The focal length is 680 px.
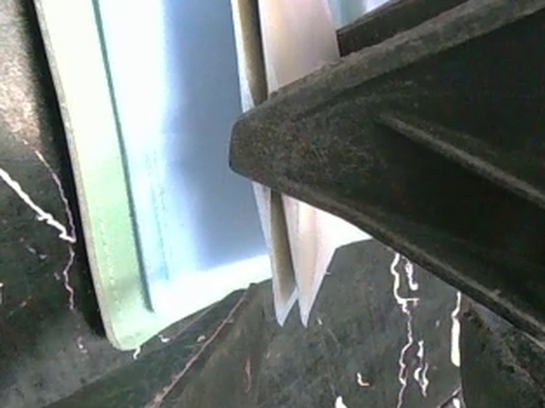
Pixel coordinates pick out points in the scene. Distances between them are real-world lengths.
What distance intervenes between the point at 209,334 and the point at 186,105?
73 mm

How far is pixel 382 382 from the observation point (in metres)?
0.253

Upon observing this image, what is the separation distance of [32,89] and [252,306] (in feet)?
0.214

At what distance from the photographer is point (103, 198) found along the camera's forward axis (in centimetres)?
16.4

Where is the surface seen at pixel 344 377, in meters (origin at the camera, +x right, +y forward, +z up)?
(0.025, 0.237, -0.061)

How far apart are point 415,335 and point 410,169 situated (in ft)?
0.485

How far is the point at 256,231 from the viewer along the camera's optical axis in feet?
0.636

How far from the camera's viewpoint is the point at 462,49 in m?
0.113

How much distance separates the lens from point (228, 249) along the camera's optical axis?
188 millimetres

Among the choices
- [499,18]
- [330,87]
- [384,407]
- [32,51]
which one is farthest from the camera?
[384,407]

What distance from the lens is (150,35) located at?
162 millimetres

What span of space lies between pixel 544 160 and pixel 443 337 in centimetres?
17.3

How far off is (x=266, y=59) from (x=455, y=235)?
5.3 cm

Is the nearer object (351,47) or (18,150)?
(18,150)

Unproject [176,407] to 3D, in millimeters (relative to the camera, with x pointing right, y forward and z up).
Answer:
(-12, 87, -25)

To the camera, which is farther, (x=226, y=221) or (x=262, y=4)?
(x=226, y=221)

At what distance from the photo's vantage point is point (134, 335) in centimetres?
17.3

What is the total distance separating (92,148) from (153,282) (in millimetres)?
37

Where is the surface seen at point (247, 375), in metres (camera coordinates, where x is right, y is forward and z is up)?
(-0.005, 0.135, -0.034)

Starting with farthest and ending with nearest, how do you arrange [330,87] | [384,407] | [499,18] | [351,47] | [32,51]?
1. [384,407]
2. [351,47]
3. [32,51]
4. [330,87]
5. [499,18]

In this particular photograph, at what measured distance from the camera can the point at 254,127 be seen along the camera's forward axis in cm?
13.7

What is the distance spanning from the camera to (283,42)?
149 mm

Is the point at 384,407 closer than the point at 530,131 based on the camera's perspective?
No
